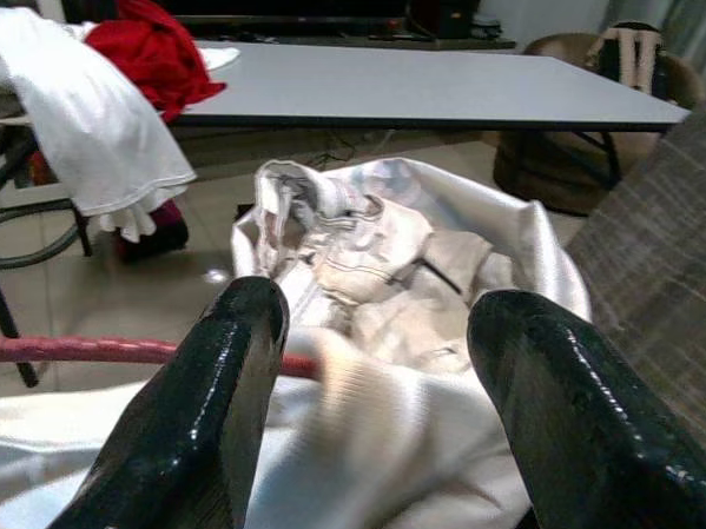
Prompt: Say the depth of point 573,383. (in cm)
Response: ~6.6 cm

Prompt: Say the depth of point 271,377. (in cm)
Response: ~9.4 cm

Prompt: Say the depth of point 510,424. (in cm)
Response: ~8.8 cm

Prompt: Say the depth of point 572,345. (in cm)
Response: ~7.2 cm

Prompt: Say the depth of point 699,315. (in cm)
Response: ~46.3 cm

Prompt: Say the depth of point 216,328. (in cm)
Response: ~7.3 cm

